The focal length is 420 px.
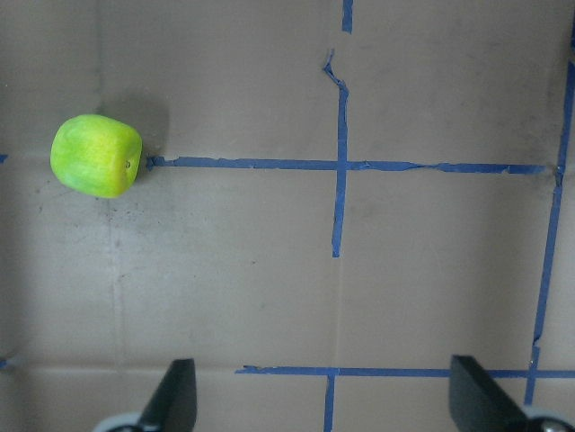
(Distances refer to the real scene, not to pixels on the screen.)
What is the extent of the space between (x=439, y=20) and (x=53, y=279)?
1.639ft

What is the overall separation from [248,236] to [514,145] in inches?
11.89

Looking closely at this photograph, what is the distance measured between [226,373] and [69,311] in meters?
0.193

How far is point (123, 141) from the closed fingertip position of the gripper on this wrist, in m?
0.310

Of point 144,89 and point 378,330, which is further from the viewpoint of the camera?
point 378,330

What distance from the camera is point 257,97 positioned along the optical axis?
17.00 inches

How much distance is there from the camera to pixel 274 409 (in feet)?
1.626

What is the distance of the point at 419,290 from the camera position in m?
0.470

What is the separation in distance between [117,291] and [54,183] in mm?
136

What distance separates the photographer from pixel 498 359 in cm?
48.6

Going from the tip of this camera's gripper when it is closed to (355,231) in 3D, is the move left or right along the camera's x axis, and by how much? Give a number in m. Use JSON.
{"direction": "right", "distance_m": 0.058}

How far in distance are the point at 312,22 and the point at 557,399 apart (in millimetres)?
518

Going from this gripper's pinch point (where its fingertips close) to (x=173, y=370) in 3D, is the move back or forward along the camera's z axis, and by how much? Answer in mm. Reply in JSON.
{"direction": "back", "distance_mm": 24}

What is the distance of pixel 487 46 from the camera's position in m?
0.425

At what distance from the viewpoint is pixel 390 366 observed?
48.7 cm

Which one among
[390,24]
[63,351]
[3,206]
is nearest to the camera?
[390,24]

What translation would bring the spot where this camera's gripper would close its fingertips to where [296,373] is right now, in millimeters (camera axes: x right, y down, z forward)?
(-7, 127, 327)

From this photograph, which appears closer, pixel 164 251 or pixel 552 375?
pixel 164 251

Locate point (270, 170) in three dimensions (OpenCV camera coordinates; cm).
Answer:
(-2.4, -4.6, 44.5)

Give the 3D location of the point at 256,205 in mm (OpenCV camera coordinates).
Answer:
(-40, -8, 452)

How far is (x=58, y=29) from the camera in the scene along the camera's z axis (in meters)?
0.419

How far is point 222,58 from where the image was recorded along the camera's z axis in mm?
425

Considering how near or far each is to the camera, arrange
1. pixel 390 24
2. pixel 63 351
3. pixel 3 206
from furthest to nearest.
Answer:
pixel 63 351 → pixel 3 206 → pixel 390 24

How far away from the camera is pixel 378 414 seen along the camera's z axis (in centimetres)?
49.7

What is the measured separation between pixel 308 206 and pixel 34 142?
0.982ft

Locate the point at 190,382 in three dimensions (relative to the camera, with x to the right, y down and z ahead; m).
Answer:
(-0.034, 0.056, 0.137)

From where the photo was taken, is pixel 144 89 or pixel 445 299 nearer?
pixel 144 89
